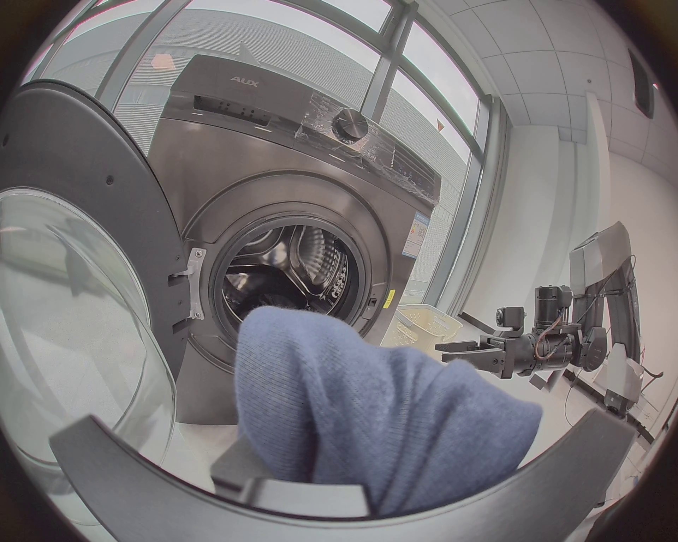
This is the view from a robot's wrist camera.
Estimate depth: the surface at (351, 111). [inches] 9.8in
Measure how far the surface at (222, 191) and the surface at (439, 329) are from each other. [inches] 43.5in
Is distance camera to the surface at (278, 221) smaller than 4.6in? no
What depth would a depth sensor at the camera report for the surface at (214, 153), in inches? 7.8in
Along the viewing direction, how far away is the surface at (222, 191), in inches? 9.0in
